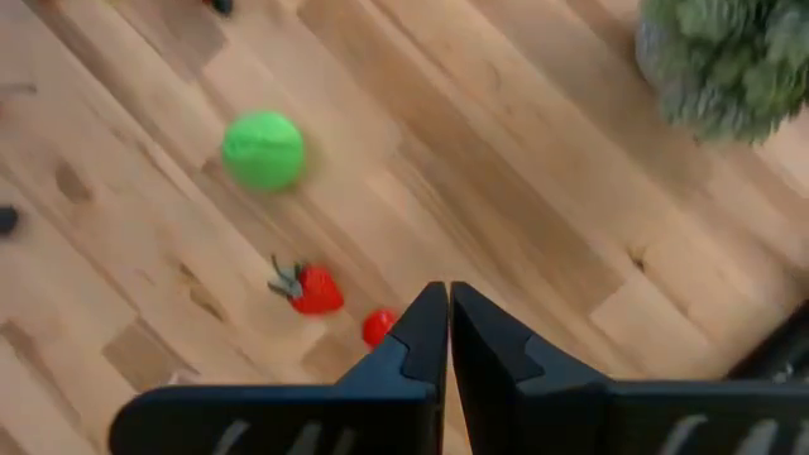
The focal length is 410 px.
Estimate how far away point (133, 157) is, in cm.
28.6
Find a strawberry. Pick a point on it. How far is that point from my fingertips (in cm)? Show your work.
Where the fingertips would meet: pixel (451, 298), depth ≈ 10.9 cm
Strawberry: pixel (310, 290), depth ≈ 25.8 cm
Forward = object depth - fingertip depth = 25.8 - 10.9 = 14.9 cm
Right of the fingertips ≈ -7.4 cm
Down from the fingertips ≈ 2.0 cm
Distance = √(forward² + right² + down²) = √(14.9² + (-7.4)² + 2.0²) = 16.8 cm
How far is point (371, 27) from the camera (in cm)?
27.9
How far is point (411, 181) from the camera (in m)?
0.276
